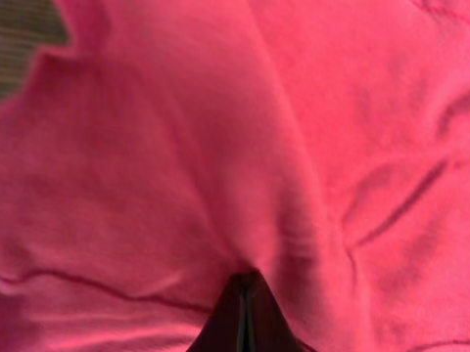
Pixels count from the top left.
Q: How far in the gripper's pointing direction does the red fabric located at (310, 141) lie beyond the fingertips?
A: ~3 cm.
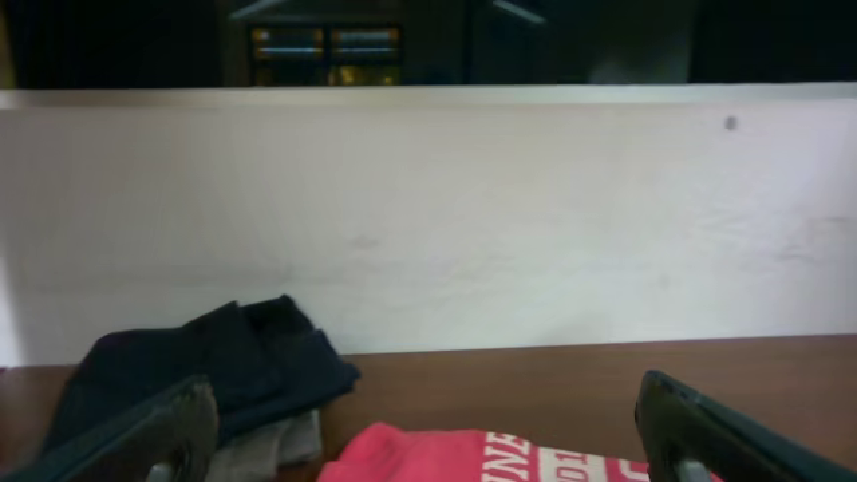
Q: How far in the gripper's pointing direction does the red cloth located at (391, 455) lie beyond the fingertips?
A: ~20 cm.
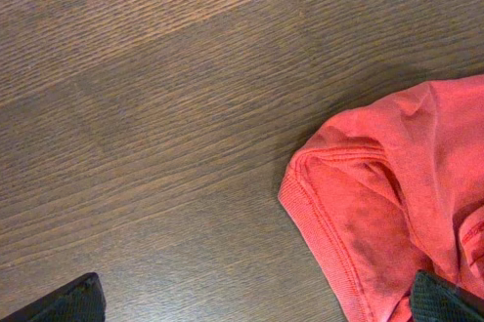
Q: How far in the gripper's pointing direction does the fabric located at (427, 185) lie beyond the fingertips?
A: ~10 cm.
